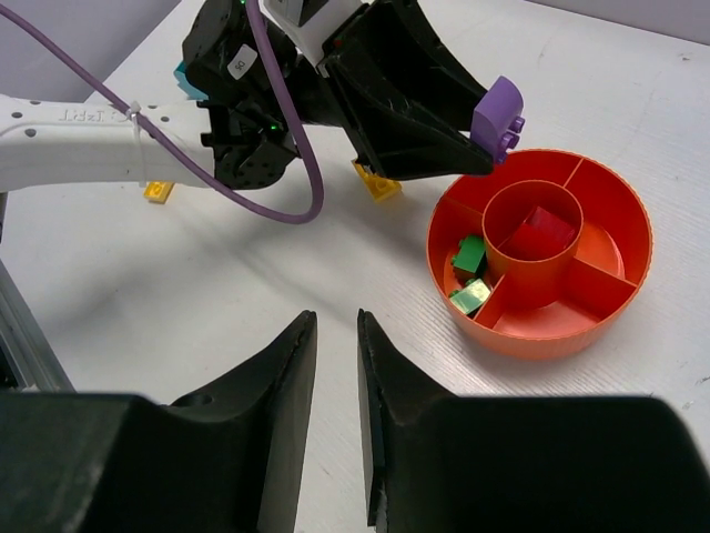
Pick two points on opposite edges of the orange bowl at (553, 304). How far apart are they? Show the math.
Actual size: about 15.0 cm
Edges: (444, 300), (642, 206)
Size in the image = sqrt((642 - 444)^2 + (300 - 206)^2) = 219 px
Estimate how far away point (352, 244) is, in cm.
46.3
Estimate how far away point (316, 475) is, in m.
0.382
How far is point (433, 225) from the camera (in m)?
0.340
